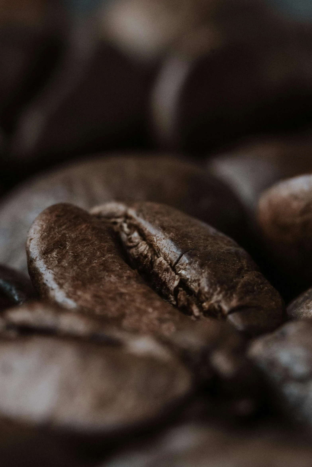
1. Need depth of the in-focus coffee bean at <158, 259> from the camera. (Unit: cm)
Its depth is about 3.2 centimetres.
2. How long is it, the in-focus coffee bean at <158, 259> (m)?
Around 0.011 metres, longest side.
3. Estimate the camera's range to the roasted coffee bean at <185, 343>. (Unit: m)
Roughly 0.026 metres.
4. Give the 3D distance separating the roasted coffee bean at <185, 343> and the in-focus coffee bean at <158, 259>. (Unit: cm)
About 0.6 centimetres.
